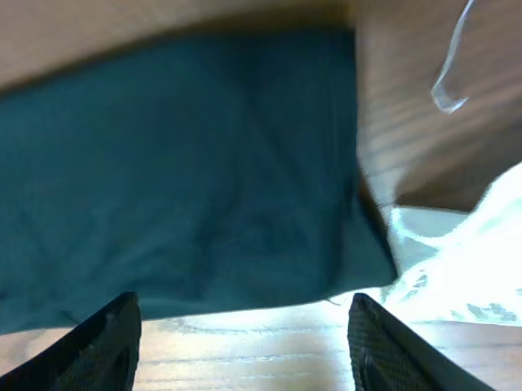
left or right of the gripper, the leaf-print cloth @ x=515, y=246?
right
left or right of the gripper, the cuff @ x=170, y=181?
left
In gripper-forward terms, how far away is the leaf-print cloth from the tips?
1.8 inches
